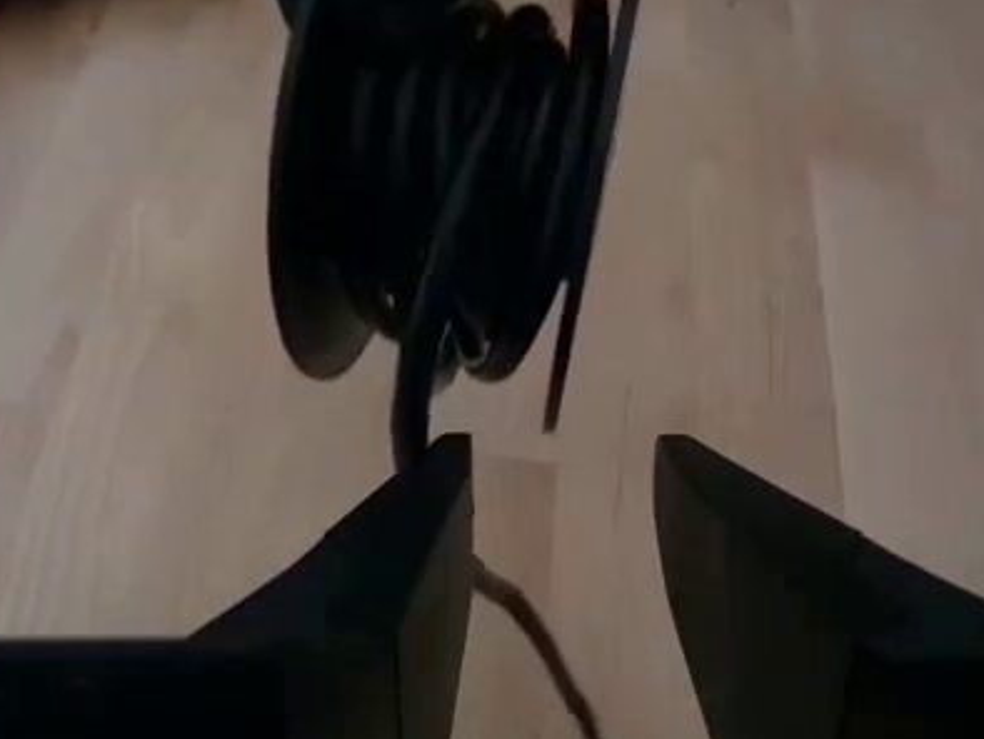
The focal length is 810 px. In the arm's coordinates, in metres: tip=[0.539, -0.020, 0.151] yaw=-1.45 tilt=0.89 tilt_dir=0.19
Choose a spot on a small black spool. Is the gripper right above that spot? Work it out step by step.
Small black spool: pixel (443, 133)
Where the gripper would land: (568, 650)
Gap right in the image: about -0.012 m
Gap up in the image: about 0.026 m
Image right, in the arm's axes = (cos(yaw), sin(yaw)) = (cos(-1.45), sin(-1.45)) = (0.121, -0.993)
Image up, in the arm's axes = (-sin(yaw), cos(yaw)) = (0.993, 0.121)
Move = gap right * image right + gap up * image up = -0.012 * (0.121, -0.993) + 0.026 * (0.993, 0.121) = (0.024, 0.015) m
New position = tip + move = (0.539, -0.020) + (0.024, 0.015) = (0.563, -0.005) m
Length of the move = sqrt(0.024^2 + 0.015^2) = 0.028 m
Lined up (within 0.02 m)? 0.028 >= 0.02, so no
